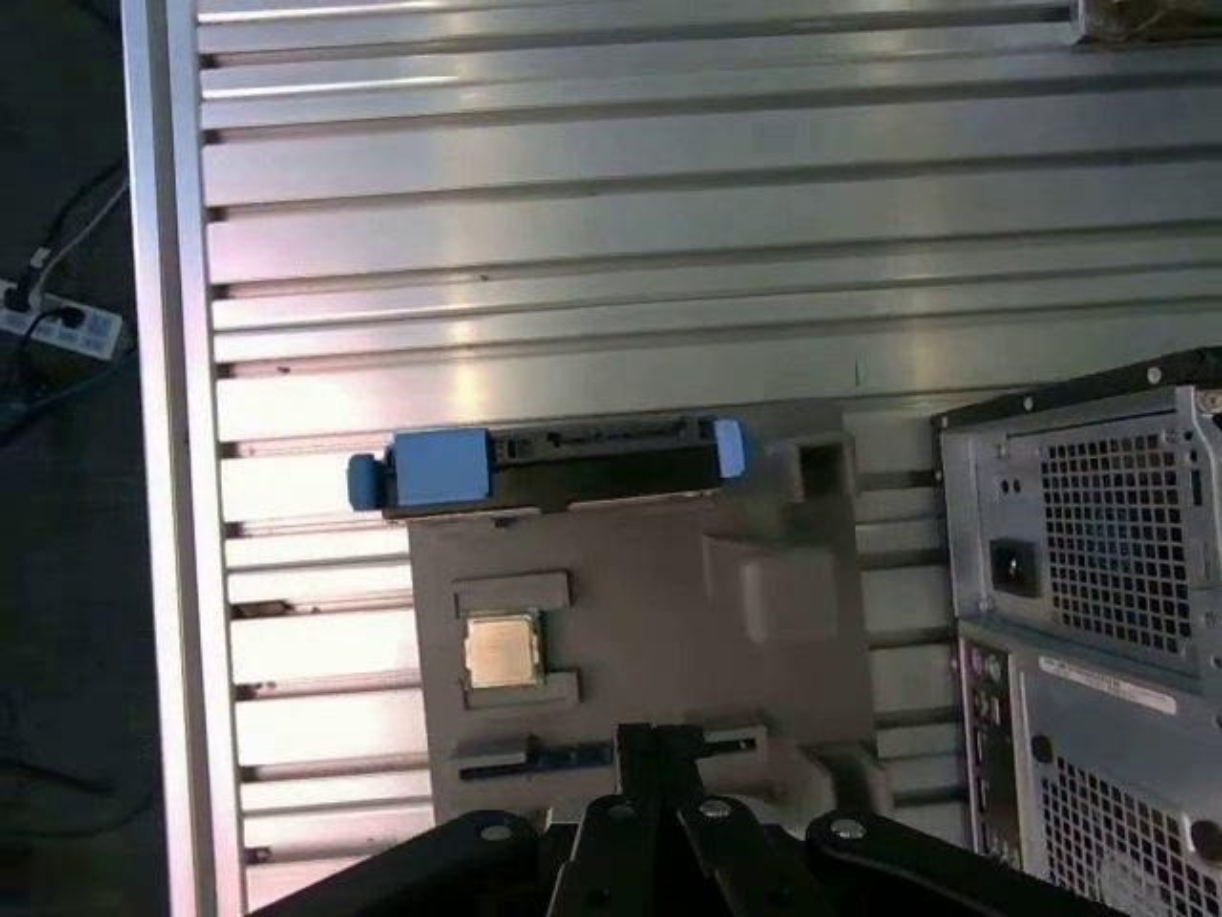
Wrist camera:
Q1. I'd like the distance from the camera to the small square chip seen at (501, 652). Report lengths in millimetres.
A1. 353 mm

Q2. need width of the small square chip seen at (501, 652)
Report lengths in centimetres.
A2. 3.5 cm

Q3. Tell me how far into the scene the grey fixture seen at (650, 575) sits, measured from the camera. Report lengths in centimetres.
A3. 36.8 cm

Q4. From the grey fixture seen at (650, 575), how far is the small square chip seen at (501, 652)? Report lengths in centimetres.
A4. 7.9 cm

